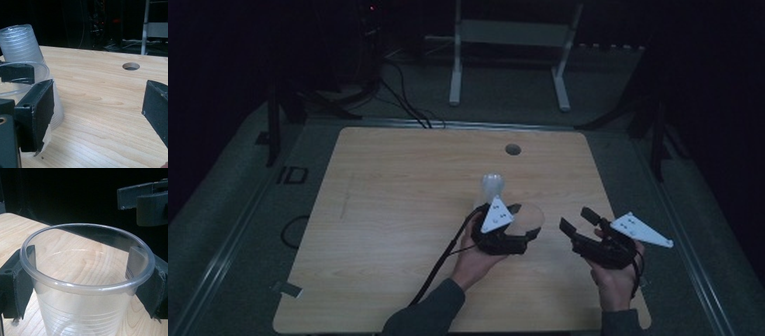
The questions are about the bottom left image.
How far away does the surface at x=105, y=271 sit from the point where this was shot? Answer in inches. approximately 4.6in
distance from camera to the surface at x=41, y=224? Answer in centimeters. approximately 46.4cm
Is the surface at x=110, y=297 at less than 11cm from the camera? yes
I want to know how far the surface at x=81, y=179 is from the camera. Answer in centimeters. approximately 103.8cm
